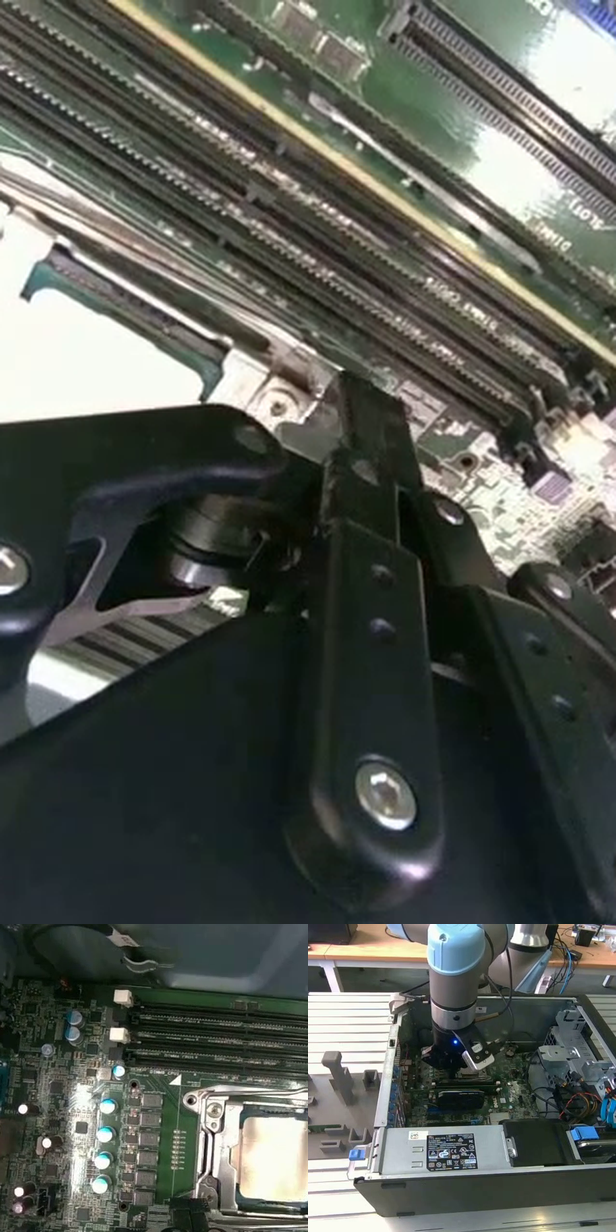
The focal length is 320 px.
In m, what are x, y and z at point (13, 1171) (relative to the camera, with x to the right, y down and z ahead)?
(-0.077, 0.052, 0.177)

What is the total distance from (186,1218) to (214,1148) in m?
0.047

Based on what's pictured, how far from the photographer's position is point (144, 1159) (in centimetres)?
16.9

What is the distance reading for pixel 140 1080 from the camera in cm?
18.1

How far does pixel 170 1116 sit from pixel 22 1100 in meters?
0.084

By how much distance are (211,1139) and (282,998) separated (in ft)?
0.310

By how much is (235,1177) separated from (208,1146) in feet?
0.070

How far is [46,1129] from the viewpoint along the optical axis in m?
0.180

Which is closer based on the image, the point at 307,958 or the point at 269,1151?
the point at 307,958

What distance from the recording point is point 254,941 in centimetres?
14.1

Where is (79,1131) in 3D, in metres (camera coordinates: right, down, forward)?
(-0.041, 0.030, 0.178)

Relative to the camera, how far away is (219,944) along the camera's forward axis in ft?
0.480

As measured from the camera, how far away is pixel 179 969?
0.572 ft

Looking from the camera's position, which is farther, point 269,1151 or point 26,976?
point 26,976

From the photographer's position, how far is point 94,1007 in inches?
7.41

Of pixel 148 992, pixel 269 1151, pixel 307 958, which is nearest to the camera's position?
pixel 307 958

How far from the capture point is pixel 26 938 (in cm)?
13.4

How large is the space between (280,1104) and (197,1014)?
6.9 centimetres

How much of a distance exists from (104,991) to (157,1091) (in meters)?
0.067

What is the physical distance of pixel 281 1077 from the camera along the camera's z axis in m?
0.177

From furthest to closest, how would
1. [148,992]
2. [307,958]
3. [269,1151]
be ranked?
[148,992], [269,1151], [307,958]

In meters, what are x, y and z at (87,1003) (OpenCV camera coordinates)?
(-0.039, -0.044, 0.189)
